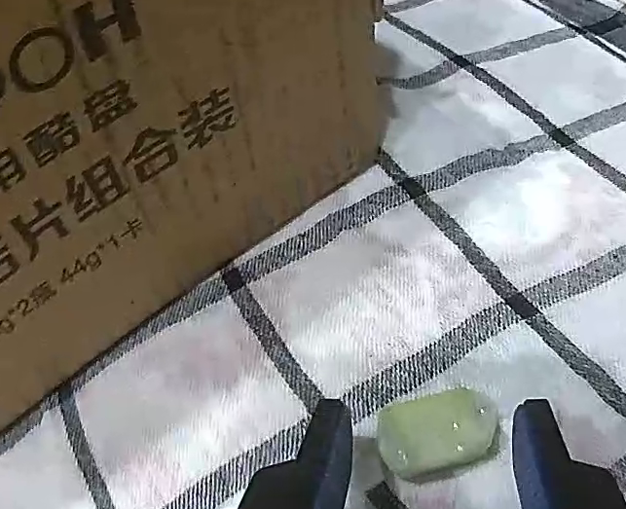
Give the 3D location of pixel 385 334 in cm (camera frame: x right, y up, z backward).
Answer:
(1.9, -2.1, -15.5)

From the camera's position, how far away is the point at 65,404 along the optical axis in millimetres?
156

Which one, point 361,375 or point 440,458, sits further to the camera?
point 361,375

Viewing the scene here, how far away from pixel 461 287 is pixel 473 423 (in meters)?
0.04

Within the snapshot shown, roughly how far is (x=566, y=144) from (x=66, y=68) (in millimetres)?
156

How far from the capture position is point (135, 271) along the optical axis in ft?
0.49

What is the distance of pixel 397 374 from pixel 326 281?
0.115 feet

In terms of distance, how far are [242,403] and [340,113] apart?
82 millimetres

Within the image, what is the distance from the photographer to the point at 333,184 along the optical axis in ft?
0.60

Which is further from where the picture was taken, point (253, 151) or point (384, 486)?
point (253, 151)

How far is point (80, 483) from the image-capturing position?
142mm

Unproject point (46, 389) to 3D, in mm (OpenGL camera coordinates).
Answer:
(-76, -37, -154)

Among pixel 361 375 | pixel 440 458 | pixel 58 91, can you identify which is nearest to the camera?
pixel 58 91

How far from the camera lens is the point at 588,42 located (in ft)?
0.72

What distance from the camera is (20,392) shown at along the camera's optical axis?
0.15 meters

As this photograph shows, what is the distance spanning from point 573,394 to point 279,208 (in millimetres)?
97

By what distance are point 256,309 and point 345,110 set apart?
6.0 cm

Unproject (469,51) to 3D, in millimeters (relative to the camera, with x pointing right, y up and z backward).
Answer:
(60, 82, -224)

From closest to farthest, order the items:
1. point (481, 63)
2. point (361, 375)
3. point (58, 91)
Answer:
point (58, 91), point (361, 375), point (481, 63)

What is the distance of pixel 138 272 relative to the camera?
0.15m

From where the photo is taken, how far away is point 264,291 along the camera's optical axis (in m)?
0.17

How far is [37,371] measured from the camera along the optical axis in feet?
0.48
